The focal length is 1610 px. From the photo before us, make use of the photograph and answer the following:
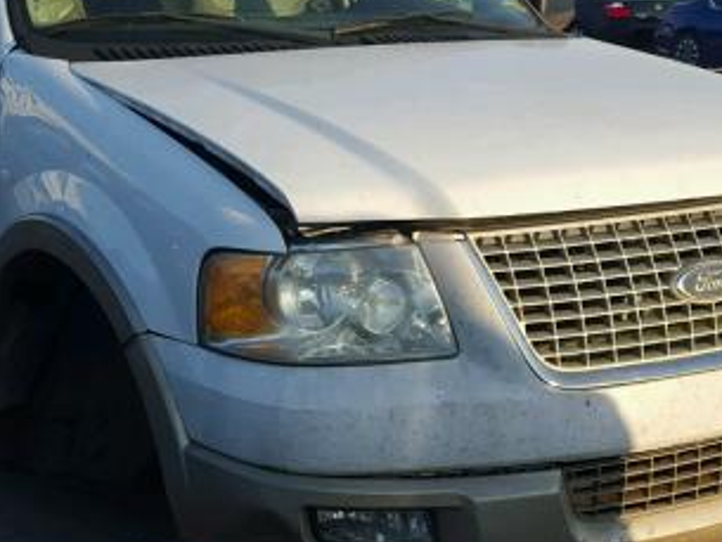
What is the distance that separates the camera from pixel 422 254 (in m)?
3.24

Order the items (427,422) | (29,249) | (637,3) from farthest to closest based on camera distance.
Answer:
1. (637,3)
2. (29,249)
3. (427,422)

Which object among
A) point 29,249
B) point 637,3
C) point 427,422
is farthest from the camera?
point 637,3

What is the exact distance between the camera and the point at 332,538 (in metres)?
3.26

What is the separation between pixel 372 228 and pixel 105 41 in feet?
4.61

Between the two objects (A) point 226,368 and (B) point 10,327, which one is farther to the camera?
(B) point 10,327

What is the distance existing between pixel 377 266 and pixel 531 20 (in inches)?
82.4

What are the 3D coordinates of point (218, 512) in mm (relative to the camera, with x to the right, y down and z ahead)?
(-288, 489, 3274)

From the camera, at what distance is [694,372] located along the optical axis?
3.41 metres

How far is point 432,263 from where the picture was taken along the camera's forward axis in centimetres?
324

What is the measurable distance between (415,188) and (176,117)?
2.19 feet

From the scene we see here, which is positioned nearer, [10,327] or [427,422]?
[427,422]

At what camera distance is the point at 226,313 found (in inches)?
128

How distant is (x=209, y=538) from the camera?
3329mm

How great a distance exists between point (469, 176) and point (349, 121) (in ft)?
1.32

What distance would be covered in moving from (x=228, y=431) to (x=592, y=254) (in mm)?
834

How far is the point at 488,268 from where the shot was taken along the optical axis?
3262mm

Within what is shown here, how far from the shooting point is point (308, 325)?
323 cm

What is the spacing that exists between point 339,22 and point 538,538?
1936 mm

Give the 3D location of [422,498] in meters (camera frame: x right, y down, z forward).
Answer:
(0.12, 0.44, 3.17)

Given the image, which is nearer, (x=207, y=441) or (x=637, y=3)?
(x=207, y=441)

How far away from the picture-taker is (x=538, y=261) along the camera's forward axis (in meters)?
3.31

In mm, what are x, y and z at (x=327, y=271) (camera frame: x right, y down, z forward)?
(-67, 0, 3229)
